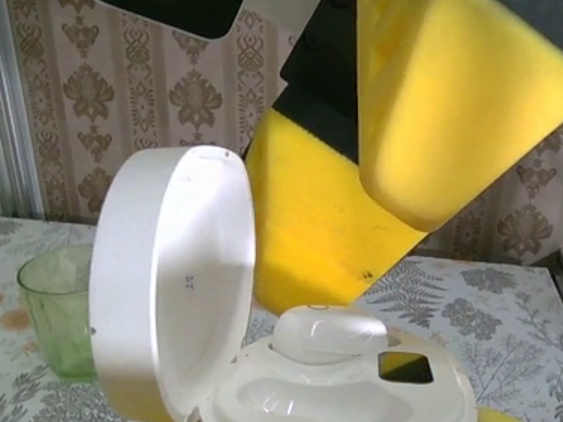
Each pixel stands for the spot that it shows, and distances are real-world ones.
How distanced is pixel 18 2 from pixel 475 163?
77.9 centimetres

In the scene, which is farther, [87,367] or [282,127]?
[87,367]

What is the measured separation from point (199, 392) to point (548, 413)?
0.44 metres

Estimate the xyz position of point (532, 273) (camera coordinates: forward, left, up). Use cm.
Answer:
(65.4, -29.2, -7.2)

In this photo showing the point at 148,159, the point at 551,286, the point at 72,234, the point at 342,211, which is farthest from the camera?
the point at 72,234

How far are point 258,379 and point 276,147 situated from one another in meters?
0.08

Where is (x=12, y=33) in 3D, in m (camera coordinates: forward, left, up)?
(0.761, 0.332, 0.219)

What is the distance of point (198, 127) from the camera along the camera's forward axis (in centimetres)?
75.5

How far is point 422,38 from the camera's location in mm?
90

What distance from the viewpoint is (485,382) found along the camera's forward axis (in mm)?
477

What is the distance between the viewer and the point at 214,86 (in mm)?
730

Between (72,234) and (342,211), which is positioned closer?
(342,211)

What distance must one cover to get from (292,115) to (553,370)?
0.44 m

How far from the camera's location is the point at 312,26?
0.527 feet

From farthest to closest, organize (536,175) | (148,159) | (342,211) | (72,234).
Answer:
(72,234)
(536,175)
(342,211)
(148,159)

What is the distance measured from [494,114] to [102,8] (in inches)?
28.17

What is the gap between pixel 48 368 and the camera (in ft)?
1.66

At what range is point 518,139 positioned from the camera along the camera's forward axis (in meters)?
0.09

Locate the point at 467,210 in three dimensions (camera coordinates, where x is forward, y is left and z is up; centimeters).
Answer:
(71.8, -23.5, 0.1)

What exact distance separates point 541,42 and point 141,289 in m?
0.07

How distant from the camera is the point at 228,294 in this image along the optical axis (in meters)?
0.10

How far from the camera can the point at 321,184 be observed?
0.494ft

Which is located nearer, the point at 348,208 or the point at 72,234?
the point at 348,208
